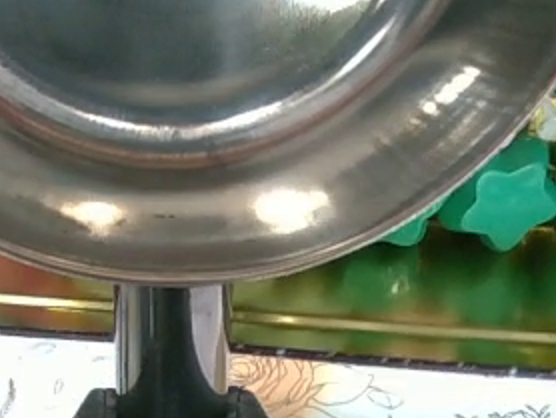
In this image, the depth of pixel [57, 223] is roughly 114 millimeters.
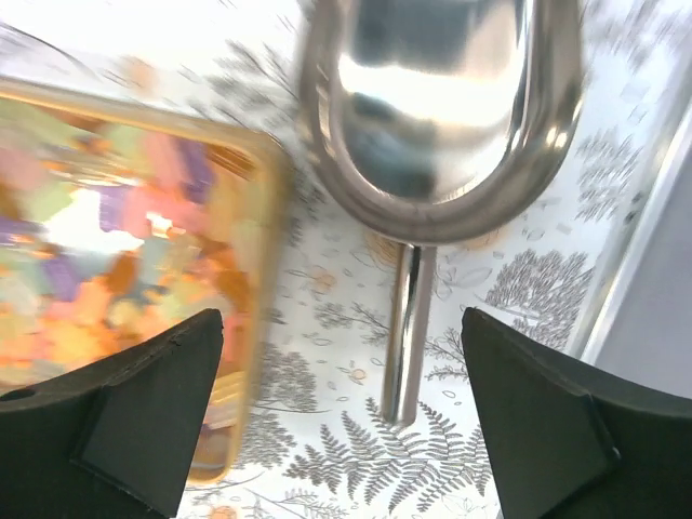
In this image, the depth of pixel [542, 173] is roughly 196 millimeters.
